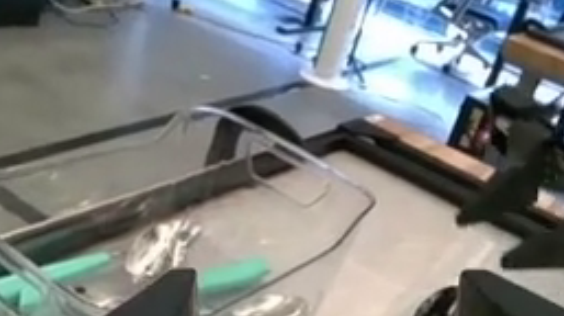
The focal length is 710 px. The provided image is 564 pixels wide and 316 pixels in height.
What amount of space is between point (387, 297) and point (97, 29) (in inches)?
137.04

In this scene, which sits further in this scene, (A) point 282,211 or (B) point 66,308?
(A) point 282,211

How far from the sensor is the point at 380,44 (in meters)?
4.606

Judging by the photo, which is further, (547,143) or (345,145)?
(345,145)

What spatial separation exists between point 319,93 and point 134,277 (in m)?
3.324

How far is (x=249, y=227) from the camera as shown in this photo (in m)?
0.622

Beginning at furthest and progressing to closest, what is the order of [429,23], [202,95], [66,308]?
[429,23]
[202,95]
[66,308]

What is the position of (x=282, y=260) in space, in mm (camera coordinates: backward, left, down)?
(-584, 0, 84)

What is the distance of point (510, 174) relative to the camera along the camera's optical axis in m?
0.459

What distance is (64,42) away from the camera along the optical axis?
348.3 centimetres

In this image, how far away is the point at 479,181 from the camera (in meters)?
0.862

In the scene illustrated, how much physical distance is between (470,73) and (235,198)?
399.4cm

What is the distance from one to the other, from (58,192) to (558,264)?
1.158 feet

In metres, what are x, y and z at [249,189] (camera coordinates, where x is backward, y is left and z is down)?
(-0.685, 0.032, 0.031)

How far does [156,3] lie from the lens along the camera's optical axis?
4557 millimetres

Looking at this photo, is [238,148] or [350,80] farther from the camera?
[350,80]

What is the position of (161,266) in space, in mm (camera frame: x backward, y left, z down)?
(-507, 87, 78)

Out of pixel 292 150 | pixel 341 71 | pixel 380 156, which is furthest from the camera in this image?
pixel 341 71

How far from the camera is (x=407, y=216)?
2.466ft

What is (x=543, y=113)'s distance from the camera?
1.550ft

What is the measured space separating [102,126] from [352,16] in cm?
160.1

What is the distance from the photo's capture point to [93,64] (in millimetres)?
3311

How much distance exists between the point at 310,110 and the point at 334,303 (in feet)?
9.674
